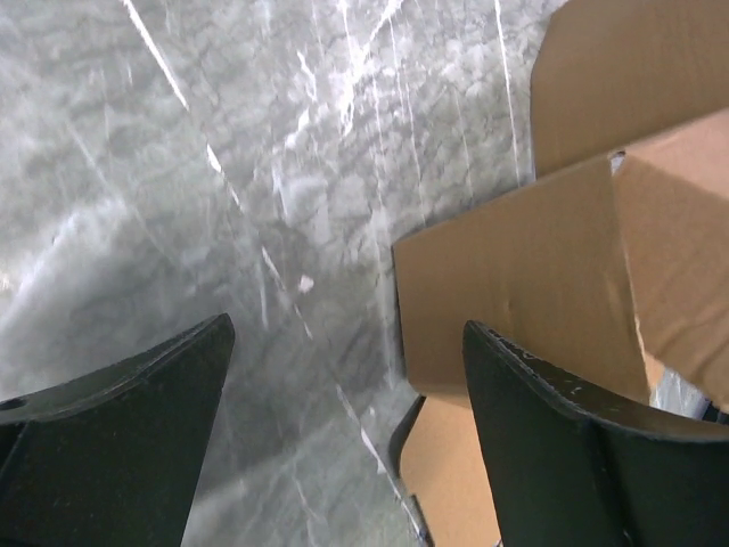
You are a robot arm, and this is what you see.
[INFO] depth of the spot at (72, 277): 13.2 centimeters.
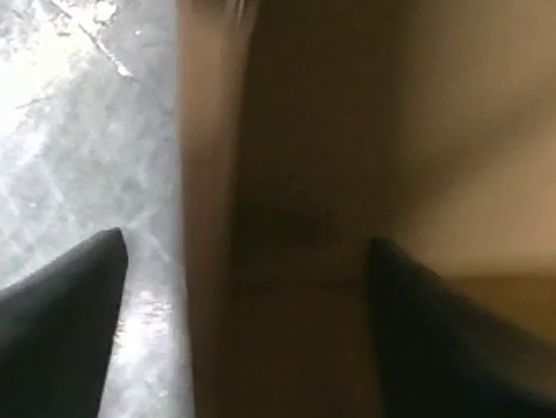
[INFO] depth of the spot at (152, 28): 19.7 centimeters.
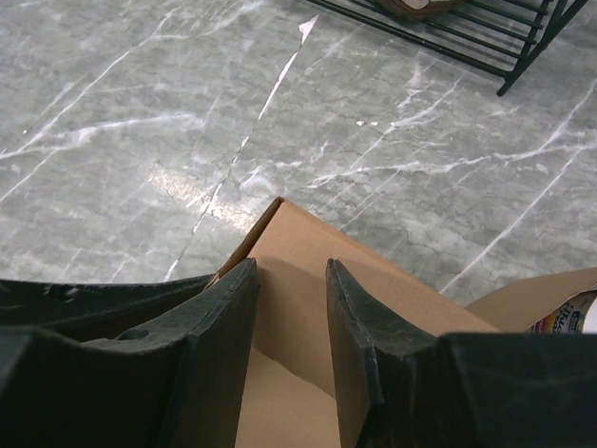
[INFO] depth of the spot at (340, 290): 10.8 centimeters.
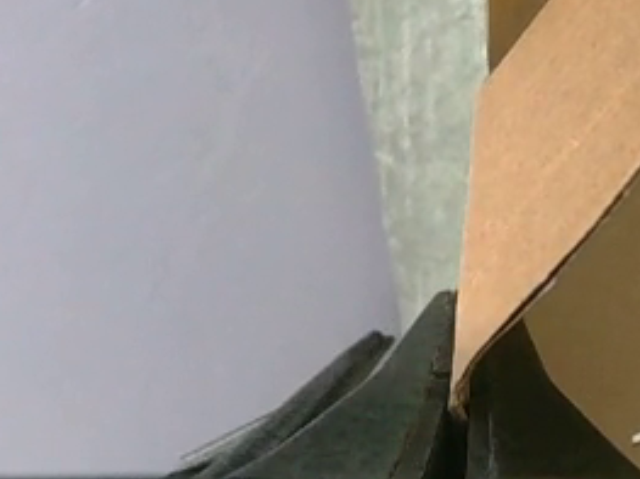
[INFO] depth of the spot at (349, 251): 76.6 centimeters.
